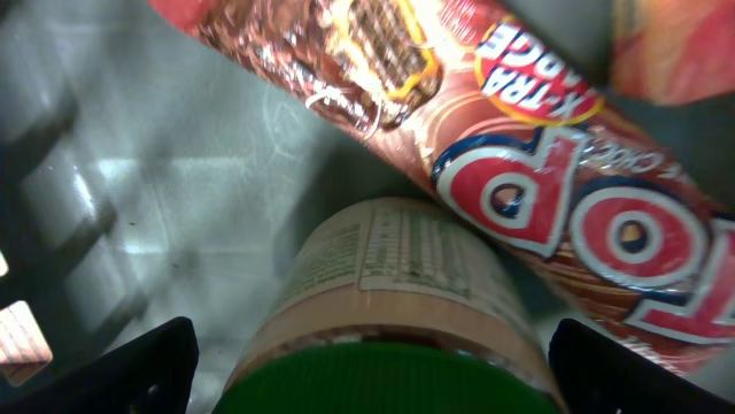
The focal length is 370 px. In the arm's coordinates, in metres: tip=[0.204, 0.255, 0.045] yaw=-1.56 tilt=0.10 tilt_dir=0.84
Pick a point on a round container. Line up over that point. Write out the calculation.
Round container: pixel (396, 332)
Spot straight below the gripper: (374, 272)
Gap right in the image: about 0.007 m
Gap up in the image: about 0.028 m, ignoring height (the point only appears below the landing spot because of the viewpoint)
Image right, in the arm's axes = (cos(yaw), sin(yaw)) = (cos(-1.56), sin(-1.56)) = (0.011, -1.000)
Image up, in the arm's axes = (-sin(yaw), cos(yaw)) = (1.000, 0.011)
Move = gap right * image right + gap up * image up = 0.007 * (0.011, -1.000) + 0.028 * (1.000, 0.011) = (0.028, -0.007) m
Goal = tip + move = (0.204, 0.255) + (0.028, -0.007) = (0.232, 0.248) m
Length of the move = sqrt(0.028^2 + (-0.007)^2) = 0.029 m
Lined up already (within 0.02 m)? 0.029 >= 0.02, so no
